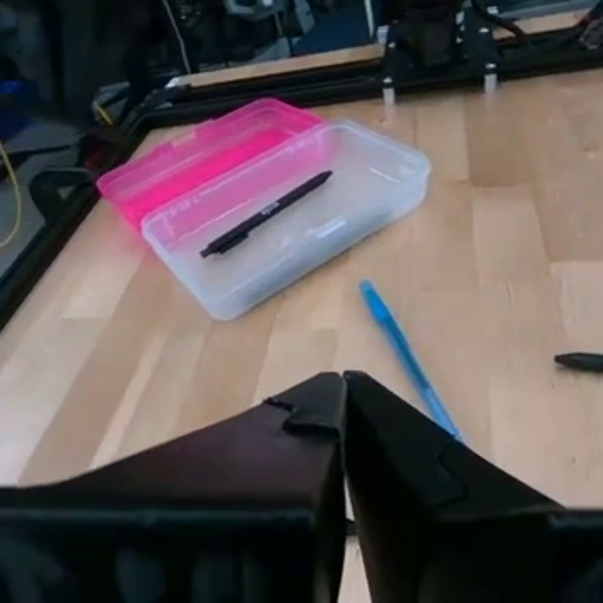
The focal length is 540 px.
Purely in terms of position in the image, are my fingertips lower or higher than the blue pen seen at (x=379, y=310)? Lower.
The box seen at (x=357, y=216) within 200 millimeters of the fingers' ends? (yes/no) No.
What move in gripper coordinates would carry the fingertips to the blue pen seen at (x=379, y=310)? Right by 49 millimeters, down by 72 millimeters, forward by 246 millimeters.
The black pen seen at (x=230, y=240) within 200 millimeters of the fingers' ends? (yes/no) No.
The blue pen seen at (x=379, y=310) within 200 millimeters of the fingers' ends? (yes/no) No.
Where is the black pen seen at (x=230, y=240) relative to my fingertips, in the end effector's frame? Left by 61 millimeters, down by 46 millimeters, forward by 343 millimeters.
